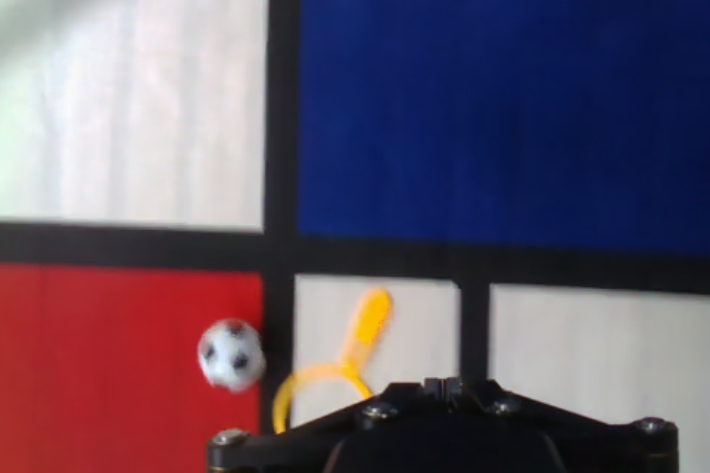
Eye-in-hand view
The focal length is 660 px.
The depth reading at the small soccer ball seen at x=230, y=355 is 34.6 centimeters.
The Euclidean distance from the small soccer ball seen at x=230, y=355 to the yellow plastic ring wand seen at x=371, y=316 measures 7.6 centimeters.
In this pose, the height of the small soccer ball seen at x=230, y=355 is 3.0 centimeters.
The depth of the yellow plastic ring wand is 37.0 centimeters.
